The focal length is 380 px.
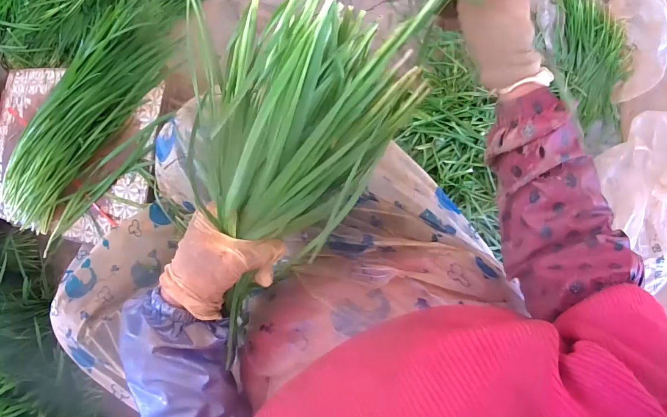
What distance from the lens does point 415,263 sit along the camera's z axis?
0.346 m

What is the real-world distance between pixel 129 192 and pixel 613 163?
101.5 cm

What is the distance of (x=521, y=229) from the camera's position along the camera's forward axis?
1.021 feet

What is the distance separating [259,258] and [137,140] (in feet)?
1.301

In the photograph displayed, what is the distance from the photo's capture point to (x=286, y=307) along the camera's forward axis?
0.341 meters

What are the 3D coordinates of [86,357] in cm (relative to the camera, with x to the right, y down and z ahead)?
(-31.4, 19.8, 37.8)

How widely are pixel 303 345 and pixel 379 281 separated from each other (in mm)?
88

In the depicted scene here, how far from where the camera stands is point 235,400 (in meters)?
0.311

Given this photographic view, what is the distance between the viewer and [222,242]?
29.9 cm

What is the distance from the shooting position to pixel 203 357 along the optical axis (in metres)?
0.286

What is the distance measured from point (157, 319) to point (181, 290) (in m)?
0.034

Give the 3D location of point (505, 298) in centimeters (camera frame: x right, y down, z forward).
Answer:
(17.0, 9.1, 33.5)

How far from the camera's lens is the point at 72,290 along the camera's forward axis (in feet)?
1.340

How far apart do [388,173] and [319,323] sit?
20.7 cm

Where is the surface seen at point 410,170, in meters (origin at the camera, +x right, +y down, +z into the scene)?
(0.095, -0.046, 0.454)

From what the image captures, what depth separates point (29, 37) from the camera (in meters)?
0.634

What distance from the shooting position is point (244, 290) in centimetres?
32.7
